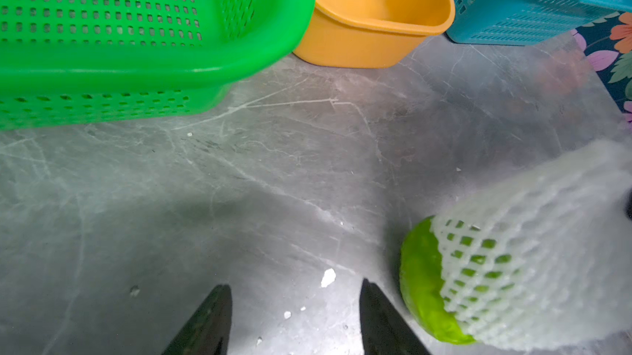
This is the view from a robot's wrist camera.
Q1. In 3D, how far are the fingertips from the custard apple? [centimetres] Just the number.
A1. 9.7

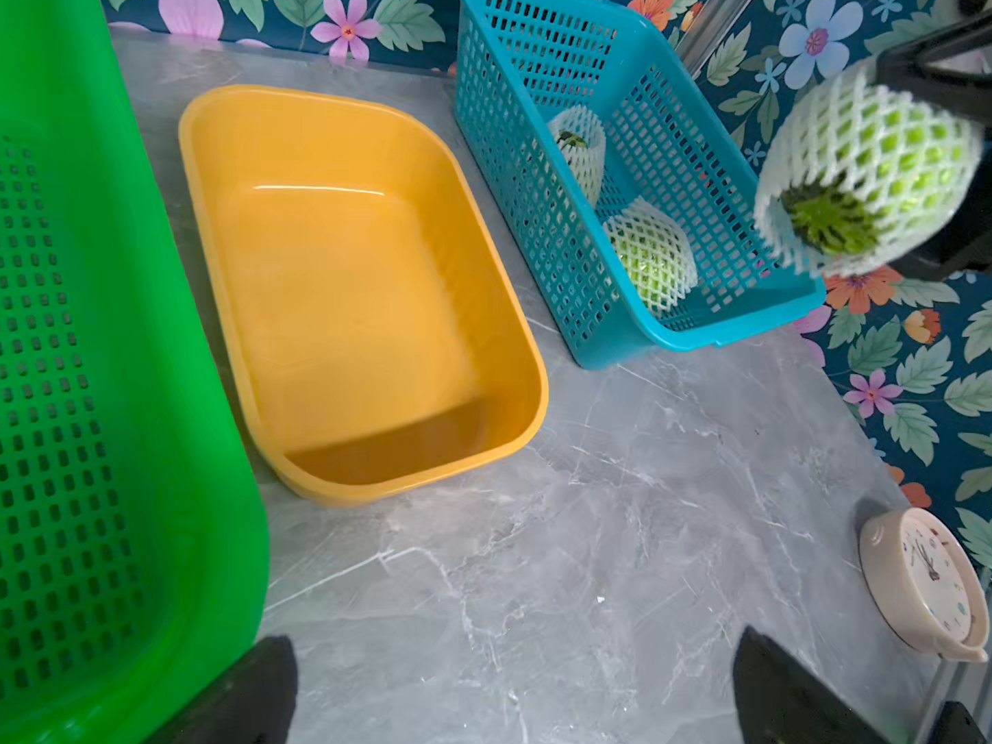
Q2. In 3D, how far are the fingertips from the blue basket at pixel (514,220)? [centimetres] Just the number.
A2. 36.0

